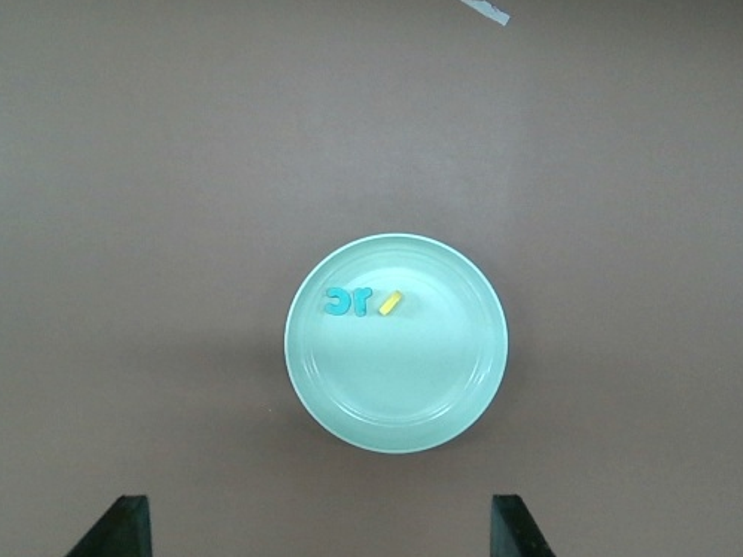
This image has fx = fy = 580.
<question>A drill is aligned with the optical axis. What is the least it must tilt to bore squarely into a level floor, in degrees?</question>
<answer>Roughly 3 deg.</answer>
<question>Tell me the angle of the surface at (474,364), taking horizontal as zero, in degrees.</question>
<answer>Roughly 22 deg.</answer>
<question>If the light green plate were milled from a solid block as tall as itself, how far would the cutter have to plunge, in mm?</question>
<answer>Roughly 18mm.</answer>
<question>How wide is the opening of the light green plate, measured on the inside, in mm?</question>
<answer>Roughly 185mm.</answer>
